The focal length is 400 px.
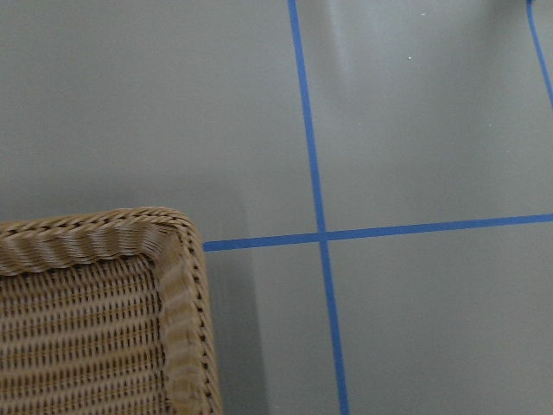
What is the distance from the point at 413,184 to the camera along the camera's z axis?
494mm

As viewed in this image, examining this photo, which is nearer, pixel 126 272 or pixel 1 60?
pixel 126 272

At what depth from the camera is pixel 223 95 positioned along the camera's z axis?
0.46 metres

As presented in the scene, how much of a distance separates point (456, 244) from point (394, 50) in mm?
265

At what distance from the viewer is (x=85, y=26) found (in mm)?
432

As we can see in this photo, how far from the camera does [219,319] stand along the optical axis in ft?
1.30

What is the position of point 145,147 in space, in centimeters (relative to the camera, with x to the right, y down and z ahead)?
(-13.6, -6.4, 41.8)

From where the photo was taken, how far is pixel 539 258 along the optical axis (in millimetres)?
520

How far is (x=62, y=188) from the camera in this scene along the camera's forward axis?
1.273 feet

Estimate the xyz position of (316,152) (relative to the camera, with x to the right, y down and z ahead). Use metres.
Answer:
(0.047, -0.066, 0.470)

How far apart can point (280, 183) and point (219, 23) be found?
0.676 feet

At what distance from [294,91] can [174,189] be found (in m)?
0.19

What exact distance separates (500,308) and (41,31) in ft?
1.99

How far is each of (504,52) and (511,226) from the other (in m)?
0.26

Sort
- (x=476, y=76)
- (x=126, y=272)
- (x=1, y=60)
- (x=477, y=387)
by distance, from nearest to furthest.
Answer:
1. (x=126, y=272)
2. (x=1, y=60)
3. (x=477, y=387)
4. (x=476, y=76)

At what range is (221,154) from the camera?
1.439ft

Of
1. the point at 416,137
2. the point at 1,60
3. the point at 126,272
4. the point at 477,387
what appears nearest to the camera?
the point at 126,272

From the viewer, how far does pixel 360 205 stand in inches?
18.45

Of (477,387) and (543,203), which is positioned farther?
(543,203)

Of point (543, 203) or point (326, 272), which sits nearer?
point (326, 272)

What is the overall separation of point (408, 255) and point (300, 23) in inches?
12.41

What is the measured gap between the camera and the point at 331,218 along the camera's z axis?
0.46 m

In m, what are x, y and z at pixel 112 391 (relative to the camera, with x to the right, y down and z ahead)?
(-0.144, 0.160, 0.351)
